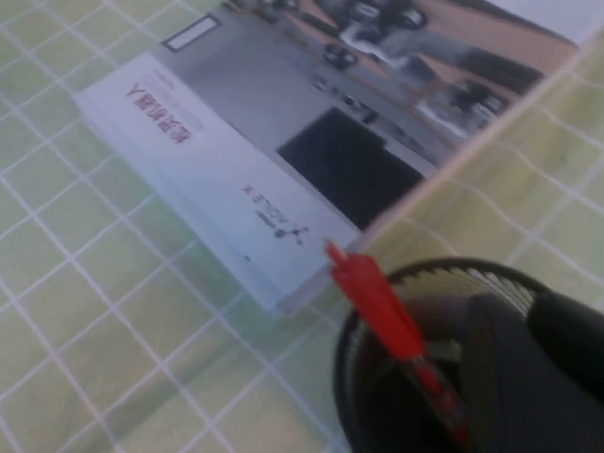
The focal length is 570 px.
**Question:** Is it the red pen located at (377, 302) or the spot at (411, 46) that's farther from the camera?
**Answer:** the spot at (411, 46)

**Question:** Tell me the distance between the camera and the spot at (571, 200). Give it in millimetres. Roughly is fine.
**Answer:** about 338 mm

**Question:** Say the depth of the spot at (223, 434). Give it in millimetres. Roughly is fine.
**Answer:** about 287 mm

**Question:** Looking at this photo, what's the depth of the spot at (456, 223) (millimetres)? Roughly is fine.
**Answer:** about 336 mm

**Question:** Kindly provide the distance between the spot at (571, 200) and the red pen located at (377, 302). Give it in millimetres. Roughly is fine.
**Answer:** about 199 mm

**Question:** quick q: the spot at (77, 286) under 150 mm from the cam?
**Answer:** no

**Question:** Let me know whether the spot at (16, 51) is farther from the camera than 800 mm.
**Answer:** no

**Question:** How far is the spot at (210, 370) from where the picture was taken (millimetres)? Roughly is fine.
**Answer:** about 306 mm

